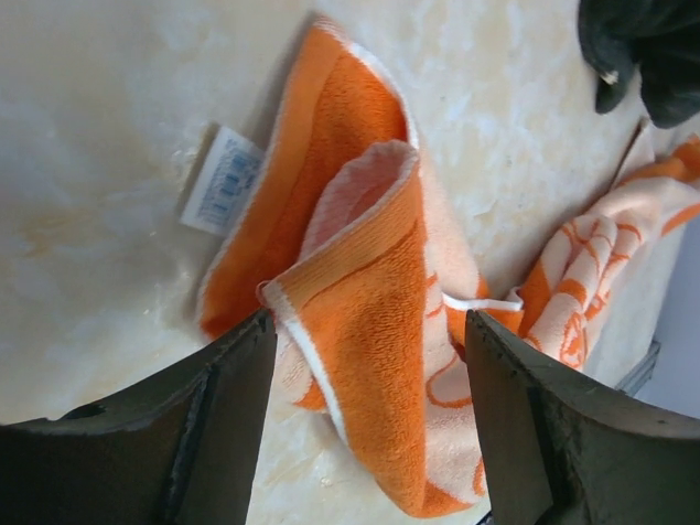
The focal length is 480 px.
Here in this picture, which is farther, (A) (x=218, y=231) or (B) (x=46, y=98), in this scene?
(A) (x=218, y=231)

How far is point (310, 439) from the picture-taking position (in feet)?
0.763

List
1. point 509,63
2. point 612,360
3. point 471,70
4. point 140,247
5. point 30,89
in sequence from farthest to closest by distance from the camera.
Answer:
point 612,360, point 509,63, point 471,70, point 140,247, point 30,89

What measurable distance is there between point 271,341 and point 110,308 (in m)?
0.052

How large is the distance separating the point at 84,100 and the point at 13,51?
0.058 ft

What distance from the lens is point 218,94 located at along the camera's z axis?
0.154 m

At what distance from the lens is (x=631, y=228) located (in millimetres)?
392

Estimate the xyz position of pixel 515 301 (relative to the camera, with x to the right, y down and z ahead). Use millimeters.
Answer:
(108, 26, 306)

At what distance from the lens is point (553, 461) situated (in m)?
0.077

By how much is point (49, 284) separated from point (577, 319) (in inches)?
10.86

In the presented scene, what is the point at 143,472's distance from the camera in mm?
65

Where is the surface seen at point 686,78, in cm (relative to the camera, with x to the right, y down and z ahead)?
(24.0, -13.1, 32.6)

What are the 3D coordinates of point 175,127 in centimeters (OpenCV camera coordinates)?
(-5.3, -4.1, 14.7)

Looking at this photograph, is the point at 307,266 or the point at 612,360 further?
the point at 612,360

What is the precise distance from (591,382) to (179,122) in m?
0.132

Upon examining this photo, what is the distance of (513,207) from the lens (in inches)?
12.07

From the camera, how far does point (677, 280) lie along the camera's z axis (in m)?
0.840

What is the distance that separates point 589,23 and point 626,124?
0.144 m

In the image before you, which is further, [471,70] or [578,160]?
[578,160]

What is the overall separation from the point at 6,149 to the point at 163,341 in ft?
0.243

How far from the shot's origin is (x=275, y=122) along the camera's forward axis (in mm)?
170

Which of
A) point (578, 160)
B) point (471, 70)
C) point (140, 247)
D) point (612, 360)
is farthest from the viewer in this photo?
point (612, 360)

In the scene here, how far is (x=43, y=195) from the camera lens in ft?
0.423
